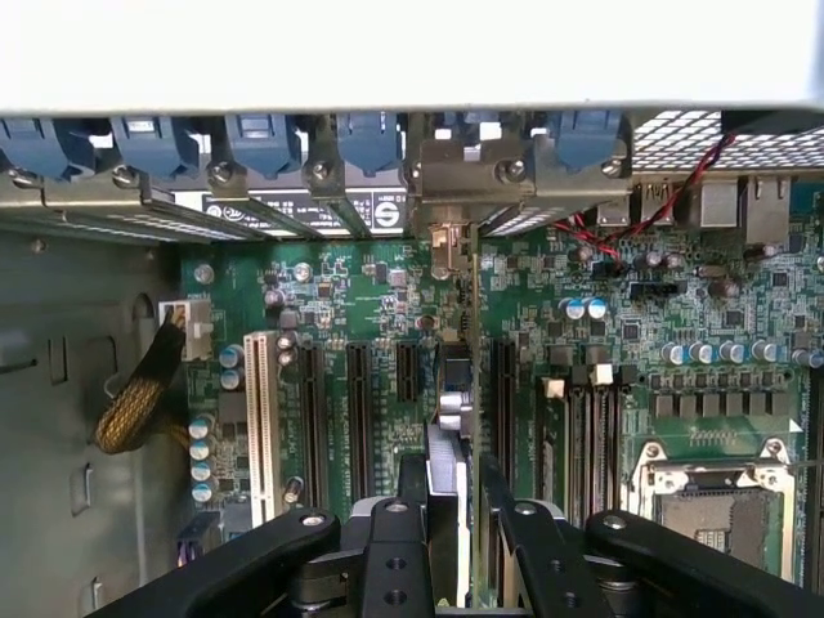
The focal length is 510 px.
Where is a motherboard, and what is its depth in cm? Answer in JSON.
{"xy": [645, 372], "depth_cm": 22.2}
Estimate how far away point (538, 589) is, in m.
0.076
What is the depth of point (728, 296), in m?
0.213
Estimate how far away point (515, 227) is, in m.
0.164
